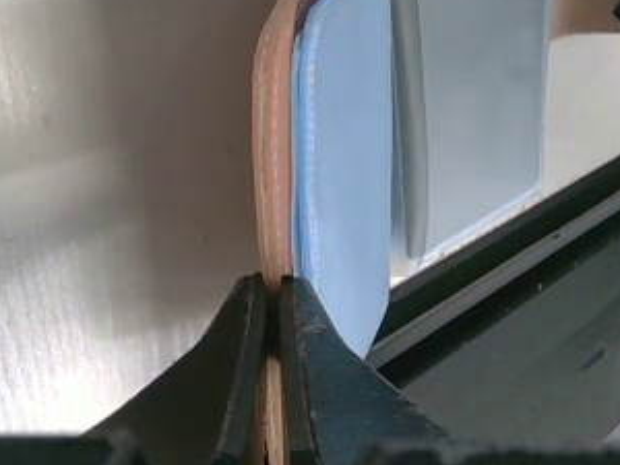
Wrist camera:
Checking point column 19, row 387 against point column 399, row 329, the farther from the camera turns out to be point column 399, row 329.
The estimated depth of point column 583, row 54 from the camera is 0.279 metres.
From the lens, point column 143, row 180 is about 0.164 metres away.
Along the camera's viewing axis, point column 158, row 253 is 0.174 metres out.
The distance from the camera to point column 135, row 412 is 0.085 metres.
